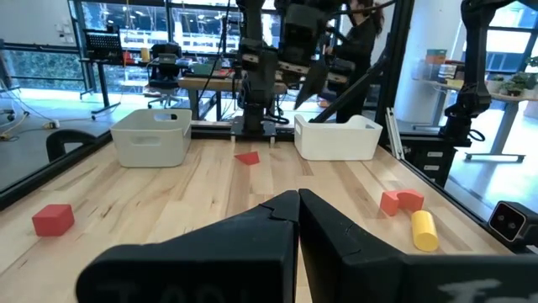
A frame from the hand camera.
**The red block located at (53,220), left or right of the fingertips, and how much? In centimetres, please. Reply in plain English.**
29.2 centimeters to the left to line up with the red block located at (53,220).

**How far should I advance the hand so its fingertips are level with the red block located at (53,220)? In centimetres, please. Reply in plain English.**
Estimated 20.0 centimeters.

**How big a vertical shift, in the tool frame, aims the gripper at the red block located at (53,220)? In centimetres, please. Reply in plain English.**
Just 14.3 centimeters down.

